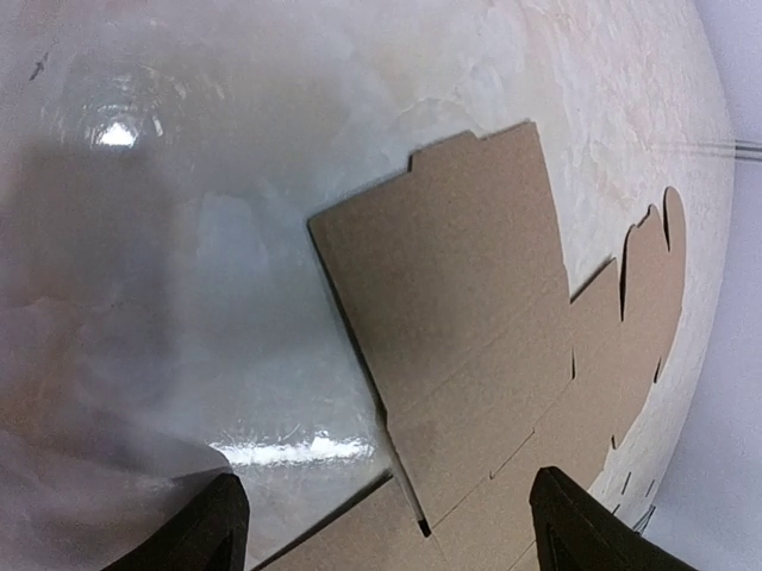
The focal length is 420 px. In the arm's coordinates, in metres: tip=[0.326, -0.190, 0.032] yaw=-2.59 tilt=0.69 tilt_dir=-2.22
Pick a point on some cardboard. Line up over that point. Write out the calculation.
Cardboard: at (506, 380)
Where the gripper would land: (333, 450)
Gap right in the picture ≈ 0.077 m
Gap up in the picture ≈ -0.001 m
Picture right, in the arm's axes = (cos(yaw), sin(yaw)) = (cos(-2.59), sin(-2.59)) = (-0.852, -0.524)
Picture up, in the arm's axes = (-sin(yaw), cos(yaw)) = (0.524, -0.852)
Move = gap right × picture right + gap up × picture up = 0.077 × (-0.852, -0.524) + (-0.001) × (0.524, -0.852) = (-0.066, -0.039) m
Goal = tip + move = (0.326, -0.190) + (-0.066, -0.039) = (0.260, -0.229) m
Distance to move = √((-0.066)² + (-0.039)²) = 0.077 m
Already lined up (within 0.02 m)? 0.077 ≥ 0.02, so no
